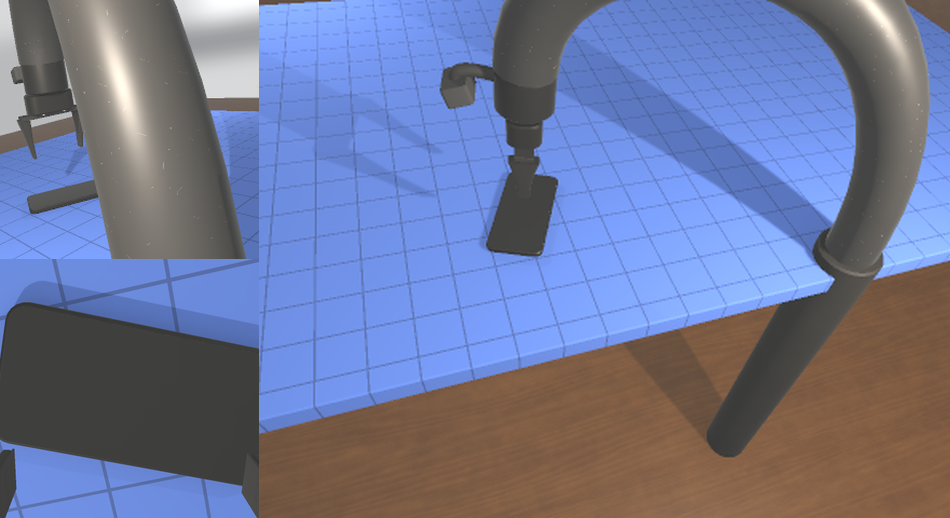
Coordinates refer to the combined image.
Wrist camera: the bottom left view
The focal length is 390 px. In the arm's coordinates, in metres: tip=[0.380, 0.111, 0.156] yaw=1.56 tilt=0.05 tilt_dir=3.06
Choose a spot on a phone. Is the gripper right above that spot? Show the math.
Phone: at (141, 394)
Where the gripper would land: (119, 405)
Offset right in the picture ~ 0.011 m
Offset up in the picture ~ 0.006 m
Picture right, in the arm's axes = (cos(yaw), sin(yaw)) = (cos(1.56), sin(1.56)) = (0.011, 1.000)
Picture up, in the arm's axes = (-sin(yaw), cos(yaw)) = (-1.000, 0.011)
Move = offset right * picture right + offset up * picture up = 0.011 * (0.011, 1.000) + 0.006 * (-1.000, 0.011) = (-0.006, 0.011) m
New position = tip + move = (0.380, 0.111) + (-0.006, 0.011) = (0.374, 0.122) m
Distance to move = sqrt((-0.006)**2 + 0.011**2) = 0.013 m
Lined up (within 0.02 m)? 0.013 < 0.02, so yes
